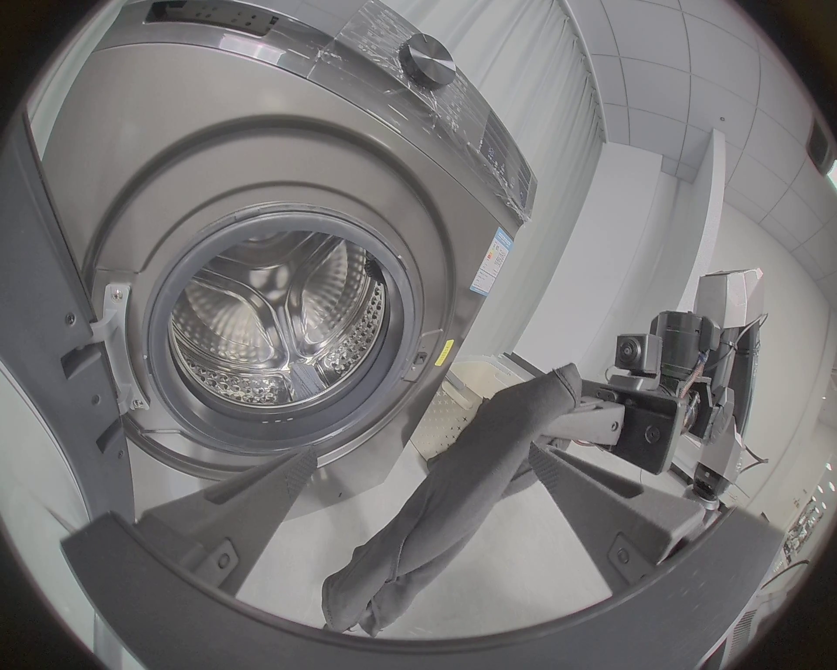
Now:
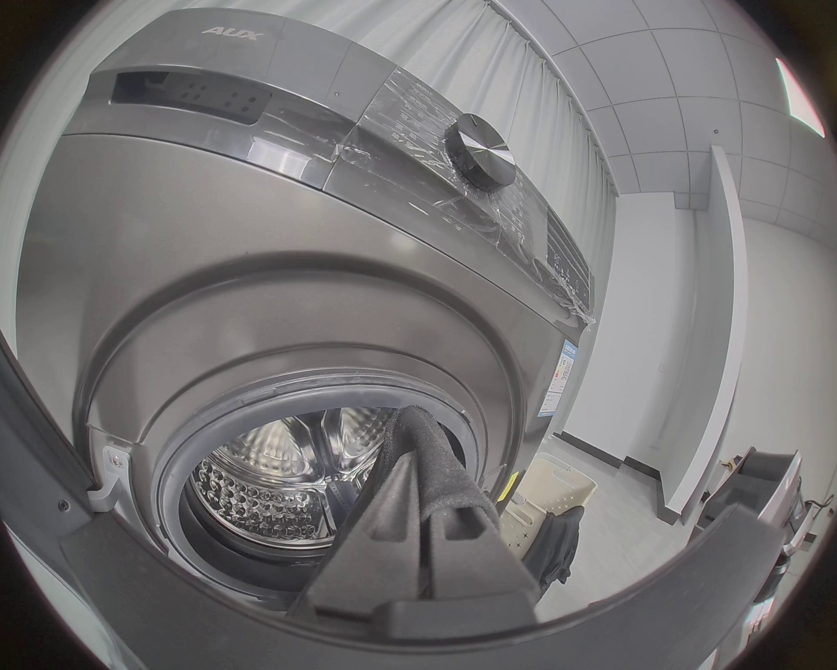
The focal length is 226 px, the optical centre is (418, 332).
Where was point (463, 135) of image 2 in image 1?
[411, 47]
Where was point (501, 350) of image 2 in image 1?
[434, 214]
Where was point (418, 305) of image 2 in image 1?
[367, 163]
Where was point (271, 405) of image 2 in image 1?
[255, 222]
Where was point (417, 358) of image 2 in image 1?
[364, 204]
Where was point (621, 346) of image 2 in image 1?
[577, 283]
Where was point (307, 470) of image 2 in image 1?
[273, 355]
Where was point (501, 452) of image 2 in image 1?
[438, 317]
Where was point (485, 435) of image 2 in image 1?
[422, 293]
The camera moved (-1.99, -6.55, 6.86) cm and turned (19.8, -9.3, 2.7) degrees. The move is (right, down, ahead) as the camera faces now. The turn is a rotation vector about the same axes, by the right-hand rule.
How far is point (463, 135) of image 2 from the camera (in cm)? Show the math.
Same point in image 1: (411, 47)
Lens distortion: too large to triangulate
Depth ≈ 11.2 cm
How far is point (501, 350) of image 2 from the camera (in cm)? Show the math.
Same point in image 1: (434, 214)
Lens distortion: too large to triangulate
Depth ≈ 20.1 cm
